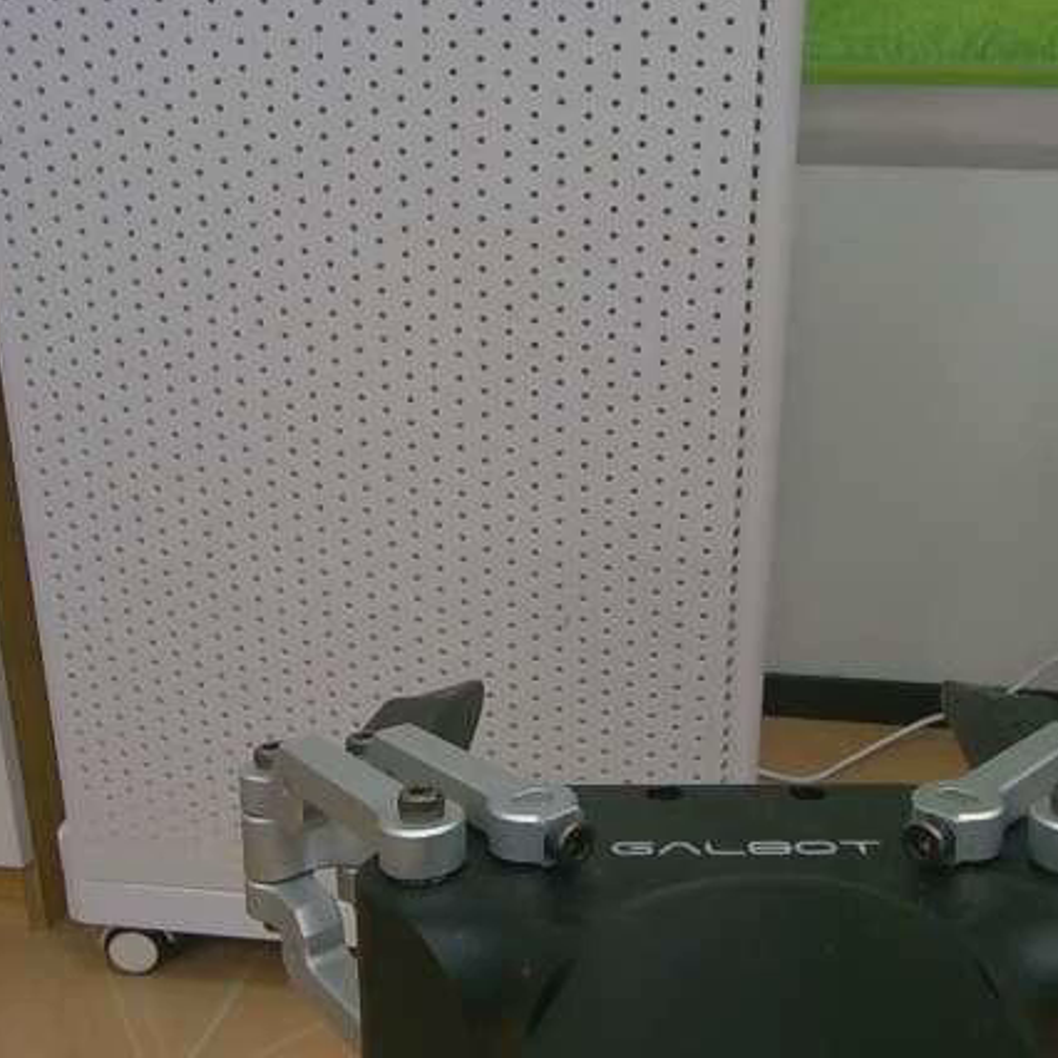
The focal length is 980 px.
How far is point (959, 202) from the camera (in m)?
1.10
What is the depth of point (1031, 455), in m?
1.17
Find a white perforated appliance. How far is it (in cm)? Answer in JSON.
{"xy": [361, 361], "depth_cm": 66.0}
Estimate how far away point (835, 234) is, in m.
1.12
